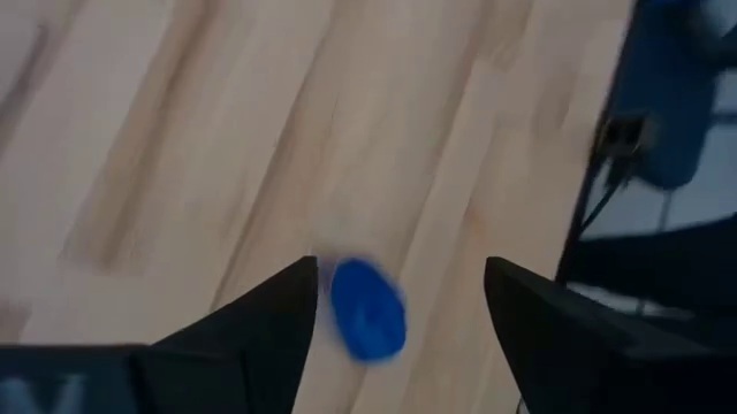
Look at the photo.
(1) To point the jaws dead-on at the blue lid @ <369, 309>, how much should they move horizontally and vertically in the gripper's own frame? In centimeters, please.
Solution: 1.1 centimeters left, 6.9 centimeters down
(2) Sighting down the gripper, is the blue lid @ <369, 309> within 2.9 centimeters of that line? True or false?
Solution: false
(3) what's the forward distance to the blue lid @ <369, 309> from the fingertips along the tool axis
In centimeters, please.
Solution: 8.2 centimeters
